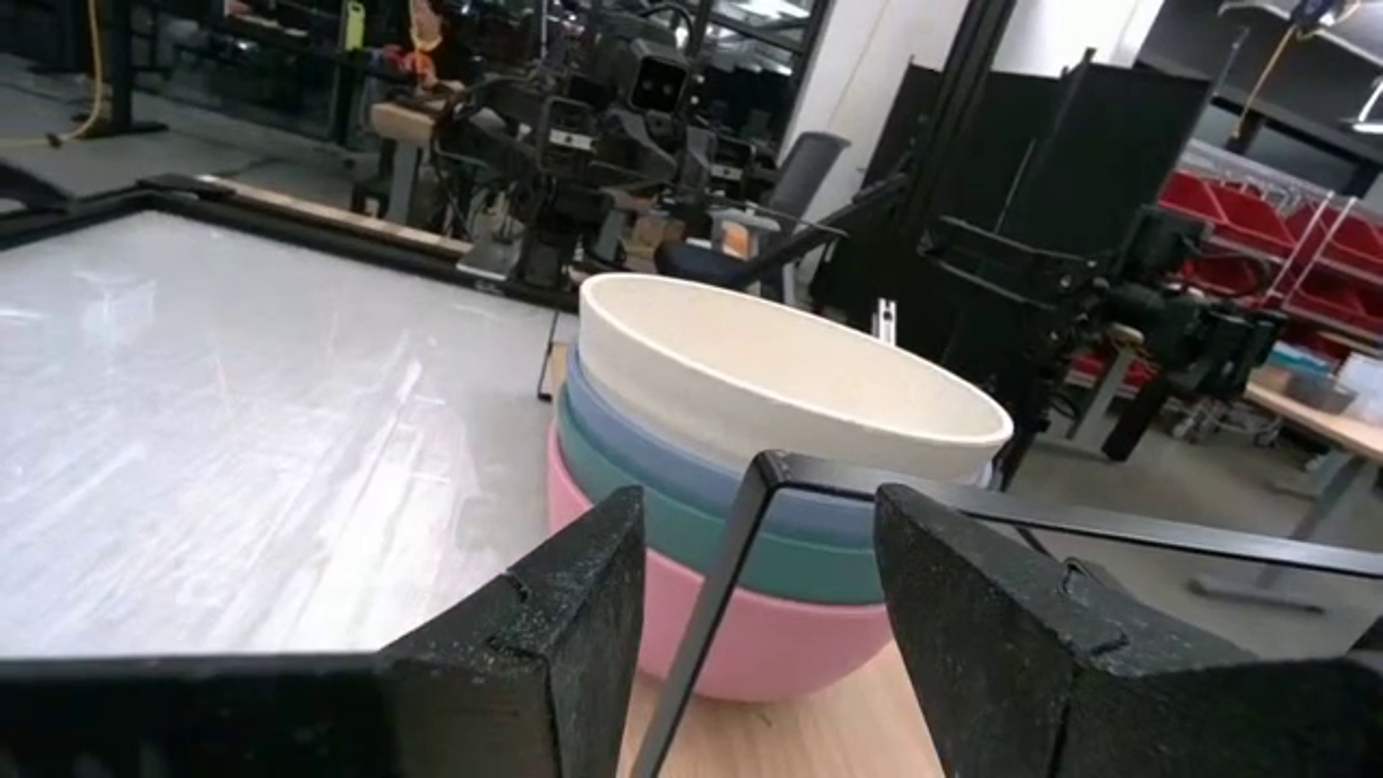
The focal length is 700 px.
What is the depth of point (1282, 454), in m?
4.055
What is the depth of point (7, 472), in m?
0.301
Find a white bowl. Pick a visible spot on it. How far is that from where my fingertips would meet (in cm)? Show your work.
Where the fingertips would meet: at (763, 517), depth ≈ 11.0 cm
White bowl: at (675, 327), depth ≈ 29.9 cm
Forward = object depth - fingertip depth = 29.9 - 11.0 = 18.9 cm
Right of the fingertips ≈ -2.0 cm
Down from the fingertips ≈ -4.8 cm
Straight-line distance = √(forward² + right² + down²) = √(18.9² + (-2.0)² + (-4.8)²) = 19.6 cm
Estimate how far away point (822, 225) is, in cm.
76.0
